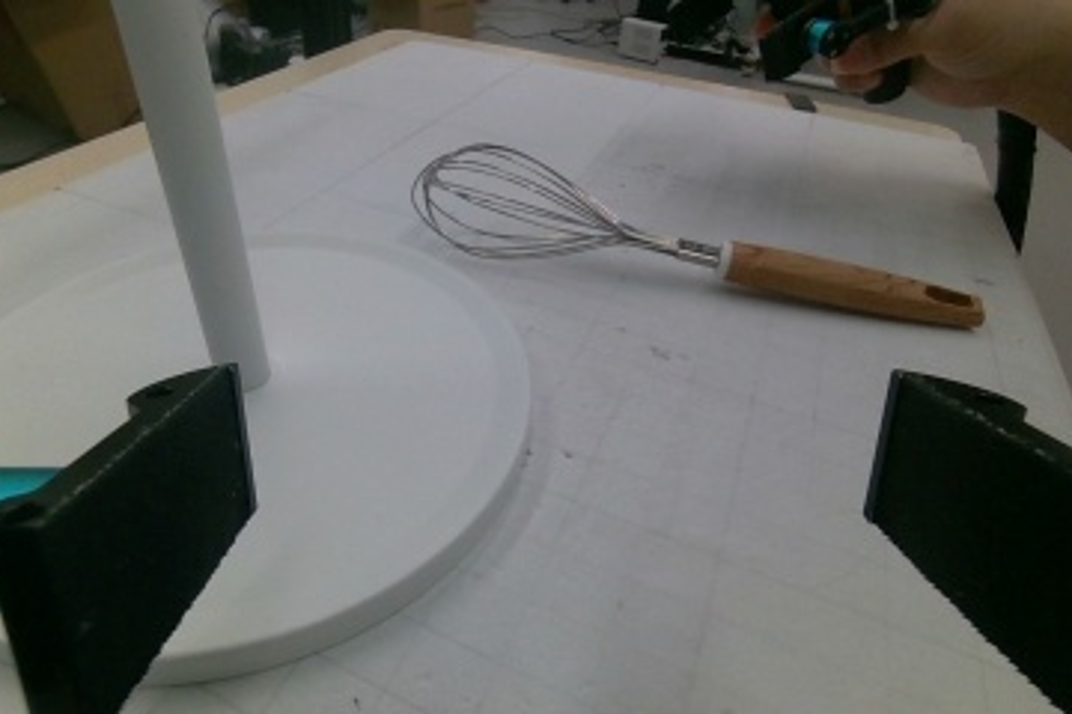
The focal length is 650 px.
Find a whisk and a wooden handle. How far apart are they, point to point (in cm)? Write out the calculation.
Whisk: at (495, 200), depth ≈ 38.0 cm
Wooden handle: at (811, 278), depth ≈ 29.9 cm
Offset in the image plane ≈ 15.7 cm
Depth offset = 38.0 − 29.9 = 8.1 cm
Distance = √(offset in the image plane² + depth offset²) = √(15.7² + 8.1²) = 17.7 cm
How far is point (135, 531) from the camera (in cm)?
6.6
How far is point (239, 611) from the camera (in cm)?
16.3
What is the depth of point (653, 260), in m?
0.337
